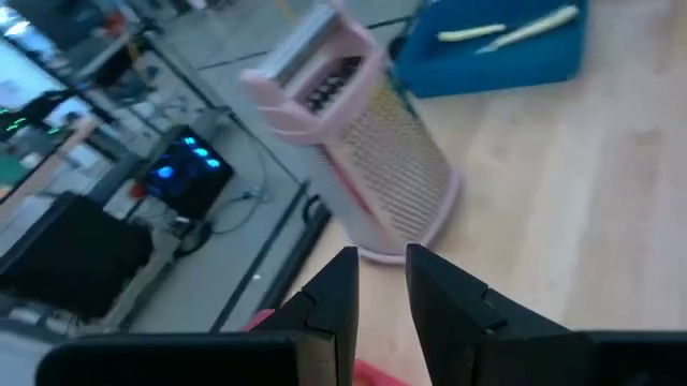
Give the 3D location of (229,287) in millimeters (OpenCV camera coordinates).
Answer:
(-660, 516, 1952)

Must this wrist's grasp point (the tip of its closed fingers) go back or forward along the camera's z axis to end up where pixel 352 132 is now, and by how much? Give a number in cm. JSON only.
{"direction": "forward", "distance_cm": 18.4}

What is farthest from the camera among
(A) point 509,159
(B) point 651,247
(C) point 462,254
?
(A) point 509,159

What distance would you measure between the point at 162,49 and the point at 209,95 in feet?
2.960

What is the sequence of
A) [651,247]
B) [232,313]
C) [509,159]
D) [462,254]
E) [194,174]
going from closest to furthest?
1. [651,247]
2. [462,254]
3. [509,159]
4. [232,313]
5. [194,174]

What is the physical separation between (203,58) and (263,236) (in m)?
3.896

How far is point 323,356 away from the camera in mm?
47

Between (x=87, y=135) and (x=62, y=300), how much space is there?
1.153 metres

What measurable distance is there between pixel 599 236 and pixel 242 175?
2.539 meters

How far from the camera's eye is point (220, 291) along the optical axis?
1.969 meters

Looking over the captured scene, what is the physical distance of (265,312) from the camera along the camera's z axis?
1.258 ft

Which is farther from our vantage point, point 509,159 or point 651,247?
point 509,159

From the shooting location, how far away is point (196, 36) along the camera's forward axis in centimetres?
525.0

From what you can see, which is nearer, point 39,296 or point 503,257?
point 503,257

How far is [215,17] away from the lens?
558.2 centimetres

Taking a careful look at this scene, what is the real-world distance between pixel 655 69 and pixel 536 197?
21.5 centimetres

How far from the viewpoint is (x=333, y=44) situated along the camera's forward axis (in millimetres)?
324

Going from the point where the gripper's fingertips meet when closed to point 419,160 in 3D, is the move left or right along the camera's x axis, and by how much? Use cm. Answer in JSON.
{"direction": "right", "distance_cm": 6.6}

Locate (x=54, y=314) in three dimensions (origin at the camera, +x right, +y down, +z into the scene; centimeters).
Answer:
(-181.7, 73.6, 213.7)

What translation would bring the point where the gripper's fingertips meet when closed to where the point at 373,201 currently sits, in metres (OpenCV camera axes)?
(0.016, -0.015, 0.229)

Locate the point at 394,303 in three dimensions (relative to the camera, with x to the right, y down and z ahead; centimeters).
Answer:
(5.3, 11.9, 38.4)

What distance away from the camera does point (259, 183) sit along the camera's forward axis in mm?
2450

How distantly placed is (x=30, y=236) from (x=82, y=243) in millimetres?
229

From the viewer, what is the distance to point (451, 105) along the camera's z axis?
1.762 ft

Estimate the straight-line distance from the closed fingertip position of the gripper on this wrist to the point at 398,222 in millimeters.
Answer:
258

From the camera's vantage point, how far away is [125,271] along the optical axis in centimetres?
218.6

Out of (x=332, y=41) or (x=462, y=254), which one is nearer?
(x=332, y=41)
